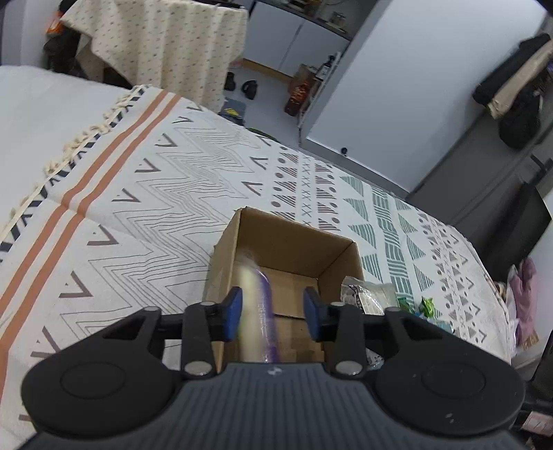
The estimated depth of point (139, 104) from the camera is 45.7 centimeters.
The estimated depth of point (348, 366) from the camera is 6.0 centimeters.
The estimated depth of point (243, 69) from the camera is 213.6 centimeters.
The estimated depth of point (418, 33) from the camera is 92.0 centimeters.
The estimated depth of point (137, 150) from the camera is 41.0 centimeters.
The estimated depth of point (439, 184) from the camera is 149.0 centimeters.
